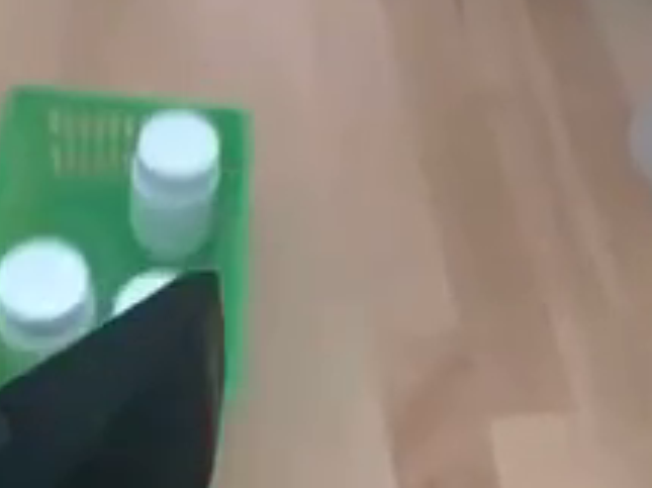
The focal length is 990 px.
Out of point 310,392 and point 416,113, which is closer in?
point 310,392

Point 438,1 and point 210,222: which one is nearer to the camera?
point 210,222

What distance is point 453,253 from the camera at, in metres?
0.514 metres

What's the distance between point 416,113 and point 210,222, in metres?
0.153 metres

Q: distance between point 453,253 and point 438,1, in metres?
0.181 metres

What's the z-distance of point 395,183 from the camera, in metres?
0.531 metres

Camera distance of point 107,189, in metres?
0.497 metres

